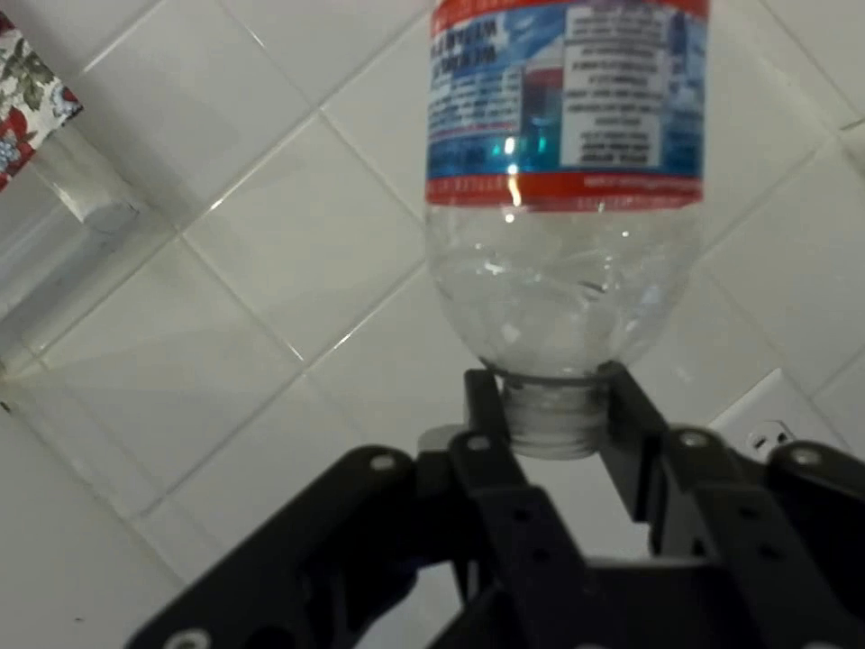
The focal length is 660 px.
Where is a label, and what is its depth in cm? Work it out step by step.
Location: (567, 79)
Edge pixels: (430, 105), (703, 105)
Apparent size = 703 - 430 = 273 px
Real size ≈ 5.8 cm
Depth = focal length · real size / apparent size = 660 · 5.8 / 273 = 14.0 cm
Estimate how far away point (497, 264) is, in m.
0.146
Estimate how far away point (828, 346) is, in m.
0.391
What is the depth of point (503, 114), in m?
0.136
